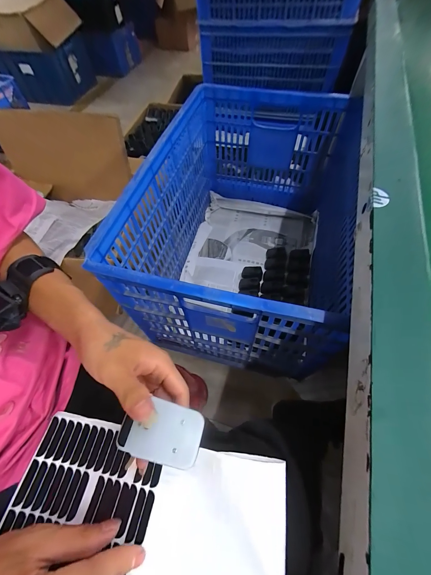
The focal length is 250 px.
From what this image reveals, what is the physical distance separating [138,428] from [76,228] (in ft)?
2.758

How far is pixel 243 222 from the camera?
3.143ft

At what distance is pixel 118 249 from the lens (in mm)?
476

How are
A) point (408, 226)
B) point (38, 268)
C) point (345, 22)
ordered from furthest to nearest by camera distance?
point (345, 22) > point (408, 226) > point (38, 268)

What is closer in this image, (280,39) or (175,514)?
(175,514)

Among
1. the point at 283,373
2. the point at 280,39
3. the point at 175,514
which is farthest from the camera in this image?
the point at 280,39

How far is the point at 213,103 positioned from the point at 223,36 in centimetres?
51.7

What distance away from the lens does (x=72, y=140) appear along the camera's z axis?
0.961 metres

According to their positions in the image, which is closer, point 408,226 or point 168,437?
point 168,437

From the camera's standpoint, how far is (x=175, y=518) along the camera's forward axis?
8.77 inches

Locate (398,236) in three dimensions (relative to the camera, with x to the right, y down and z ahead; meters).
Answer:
(0.221, -0.061, 0.300)

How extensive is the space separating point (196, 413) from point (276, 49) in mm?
1256

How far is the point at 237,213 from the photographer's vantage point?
97.3 centimetres

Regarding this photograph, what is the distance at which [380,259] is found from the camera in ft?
0.920

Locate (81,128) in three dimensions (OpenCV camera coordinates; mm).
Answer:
(-501, -595, 927)

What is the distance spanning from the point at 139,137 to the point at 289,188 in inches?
36.12

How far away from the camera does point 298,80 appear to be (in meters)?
0.992

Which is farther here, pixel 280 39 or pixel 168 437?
pixel 280 39

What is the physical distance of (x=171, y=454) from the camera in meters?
0.201

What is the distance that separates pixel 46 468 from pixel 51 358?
12.1 centimetres

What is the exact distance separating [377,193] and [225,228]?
2.133 feet

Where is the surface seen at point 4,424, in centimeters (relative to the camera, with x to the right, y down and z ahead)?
(-20.9, 13.5, 24.5)

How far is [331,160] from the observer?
80.2cm
